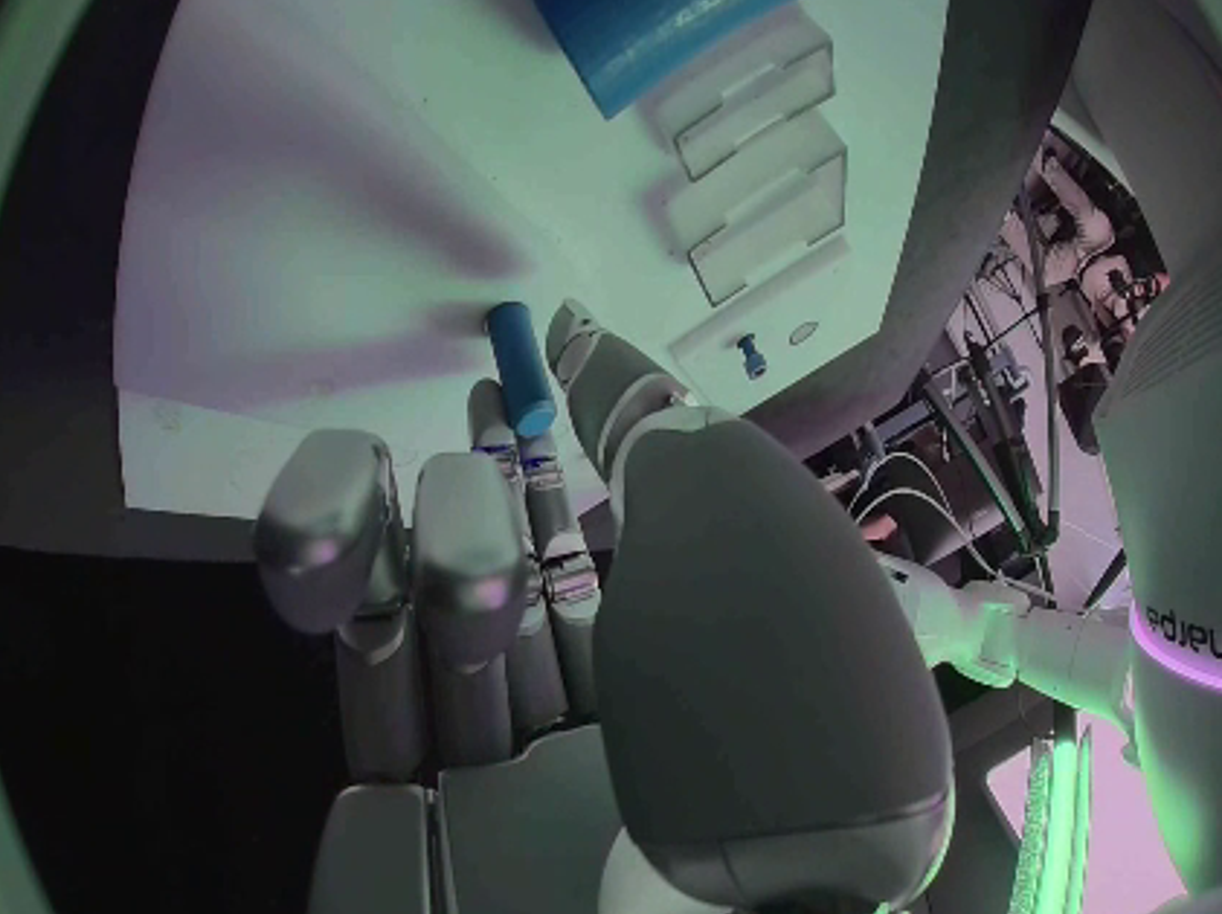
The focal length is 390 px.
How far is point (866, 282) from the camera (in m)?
0.223
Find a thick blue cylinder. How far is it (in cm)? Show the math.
Pixel: (529, 398)
Opposite edges: (505, 306), (537, 433)
Span in the image = sqrt((537 - 505)^2 + (433 - 306)^2) = 131 px
Actual span: about 4.0 cm
Distance = focal length * actual span / span in the image = 390 * 4.0 / 131 = 11.9 cm
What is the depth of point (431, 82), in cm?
6.6
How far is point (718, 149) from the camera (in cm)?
10.1
